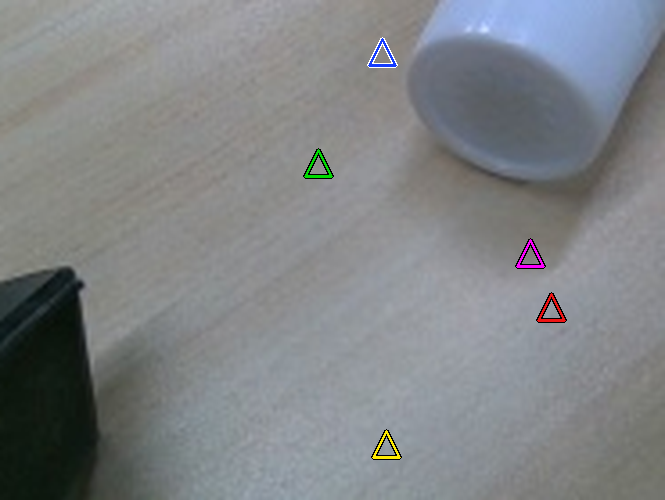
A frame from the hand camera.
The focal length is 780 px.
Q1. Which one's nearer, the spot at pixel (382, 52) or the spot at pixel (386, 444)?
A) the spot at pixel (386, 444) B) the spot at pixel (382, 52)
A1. A

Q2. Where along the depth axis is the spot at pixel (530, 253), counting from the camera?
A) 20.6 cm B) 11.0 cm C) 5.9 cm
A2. B

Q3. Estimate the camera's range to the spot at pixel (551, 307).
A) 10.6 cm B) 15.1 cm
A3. A

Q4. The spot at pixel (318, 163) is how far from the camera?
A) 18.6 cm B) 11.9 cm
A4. B

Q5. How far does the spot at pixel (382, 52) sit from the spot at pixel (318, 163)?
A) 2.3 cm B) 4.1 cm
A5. A

